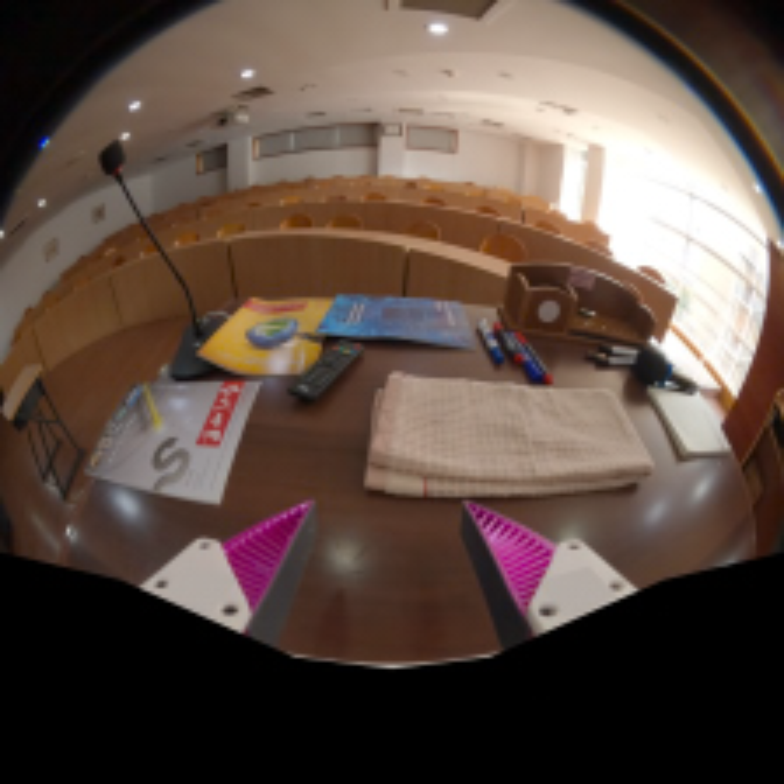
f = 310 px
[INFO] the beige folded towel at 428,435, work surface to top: 0.027 m
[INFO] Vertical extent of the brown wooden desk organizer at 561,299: 0.125 m
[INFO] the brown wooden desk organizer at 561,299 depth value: 0.530 m
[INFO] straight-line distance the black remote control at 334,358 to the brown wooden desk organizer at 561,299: 0.456 m
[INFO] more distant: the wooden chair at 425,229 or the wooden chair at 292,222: the wooden chair at 292,222
